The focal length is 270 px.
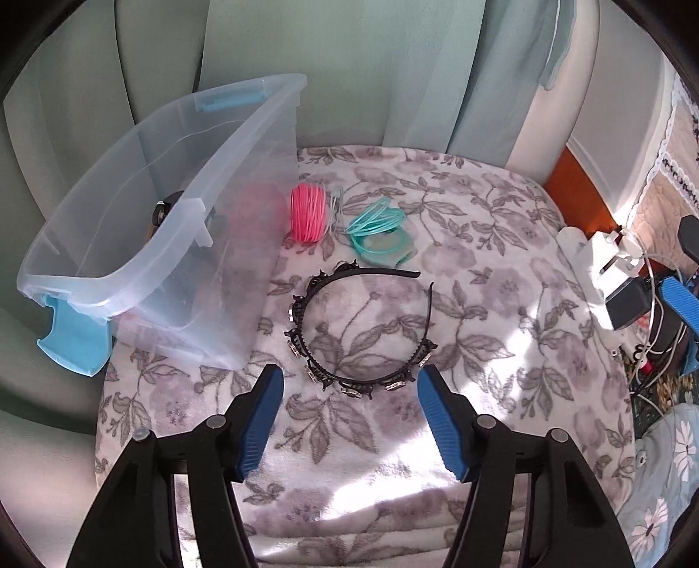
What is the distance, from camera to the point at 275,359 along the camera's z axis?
0.741 feet

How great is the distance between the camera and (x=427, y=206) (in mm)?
328

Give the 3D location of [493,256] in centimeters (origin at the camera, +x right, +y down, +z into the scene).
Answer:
(17.5, -5.3, 28.5)

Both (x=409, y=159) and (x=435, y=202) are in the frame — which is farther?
(x=409, y=159)

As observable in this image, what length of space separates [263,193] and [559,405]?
343 millimetres

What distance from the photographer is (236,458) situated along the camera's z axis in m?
0.06

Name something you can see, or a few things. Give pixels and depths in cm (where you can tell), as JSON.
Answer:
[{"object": "floral blanket", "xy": [503, 306], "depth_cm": 25.0}, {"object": "clear bin", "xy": [144, 245]}]

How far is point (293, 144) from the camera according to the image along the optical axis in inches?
10.58

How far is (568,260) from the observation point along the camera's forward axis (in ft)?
0.94

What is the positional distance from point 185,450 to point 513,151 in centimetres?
57.4

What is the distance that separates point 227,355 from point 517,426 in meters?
0.26

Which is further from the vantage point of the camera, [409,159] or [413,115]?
[409,159]

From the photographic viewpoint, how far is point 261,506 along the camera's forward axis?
15.8cm

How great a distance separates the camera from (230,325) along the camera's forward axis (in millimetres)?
183

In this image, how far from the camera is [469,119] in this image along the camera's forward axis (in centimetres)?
31.4

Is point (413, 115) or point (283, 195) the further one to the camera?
point (413, 115)

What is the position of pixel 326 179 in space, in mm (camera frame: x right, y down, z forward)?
(-32, -175, 361)

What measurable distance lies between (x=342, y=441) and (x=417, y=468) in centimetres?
6.5
